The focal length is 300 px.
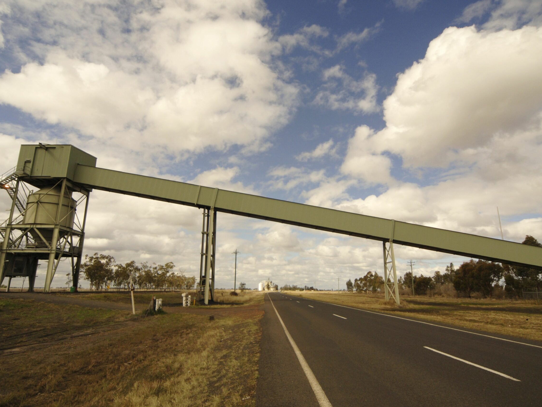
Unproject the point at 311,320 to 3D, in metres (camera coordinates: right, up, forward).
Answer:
(2.36, -6.75, 17.04)

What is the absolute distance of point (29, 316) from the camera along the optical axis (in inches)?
707

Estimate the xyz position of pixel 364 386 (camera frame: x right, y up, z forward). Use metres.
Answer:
(1.82, -3.57, 5.75)

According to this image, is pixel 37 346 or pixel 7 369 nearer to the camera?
pixel 7 369

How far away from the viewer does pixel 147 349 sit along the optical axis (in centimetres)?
1071

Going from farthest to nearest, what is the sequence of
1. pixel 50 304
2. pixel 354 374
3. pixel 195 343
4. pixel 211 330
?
pixel 50 304 → pixel 211 330 → pixel 195 343 → pixel 354 374

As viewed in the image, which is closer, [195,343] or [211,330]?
[195,343]

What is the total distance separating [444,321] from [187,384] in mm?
16501

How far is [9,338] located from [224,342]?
30.4ft

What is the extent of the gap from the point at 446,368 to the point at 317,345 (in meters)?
4.06

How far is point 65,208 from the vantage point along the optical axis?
34.2m

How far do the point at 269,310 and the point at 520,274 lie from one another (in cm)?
5917

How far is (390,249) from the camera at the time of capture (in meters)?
32.1

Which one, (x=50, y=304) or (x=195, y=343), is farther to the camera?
(x=50, y=304)

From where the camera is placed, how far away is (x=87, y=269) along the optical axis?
64441 millimetres

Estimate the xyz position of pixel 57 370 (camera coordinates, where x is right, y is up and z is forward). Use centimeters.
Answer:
(-580, -454, 811)

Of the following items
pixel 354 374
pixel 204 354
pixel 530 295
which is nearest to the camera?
pixel 354 374

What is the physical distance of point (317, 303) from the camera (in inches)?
1392

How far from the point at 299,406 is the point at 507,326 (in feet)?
55.2

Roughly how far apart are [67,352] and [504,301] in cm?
5931

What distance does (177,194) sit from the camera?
32.9 meters

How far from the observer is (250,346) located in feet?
33.7

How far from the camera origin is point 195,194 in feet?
108
